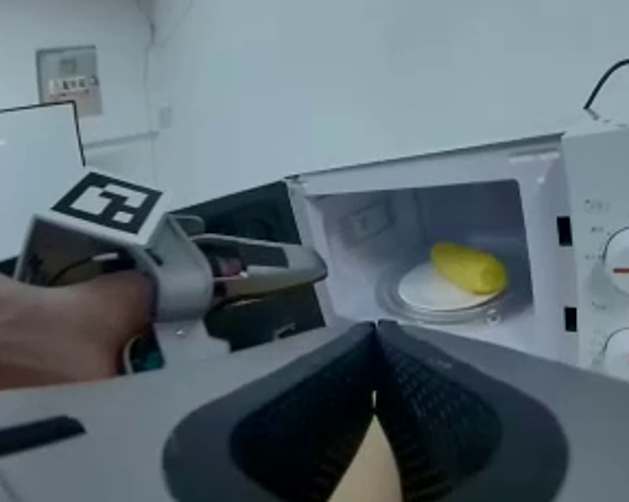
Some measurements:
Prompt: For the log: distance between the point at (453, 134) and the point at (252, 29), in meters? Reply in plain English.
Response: It's about 0.997 m.

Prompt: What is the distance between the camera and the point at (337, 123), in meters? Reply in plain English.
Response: Depth: 1.031 m.

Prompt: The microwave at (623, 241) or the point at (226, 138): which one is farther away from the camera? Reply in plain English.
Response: The farther one is the point at (226, 138).

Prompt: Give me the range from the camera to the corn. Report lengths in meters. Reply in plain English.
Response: Roughly 0.368 m from the viewpoint.

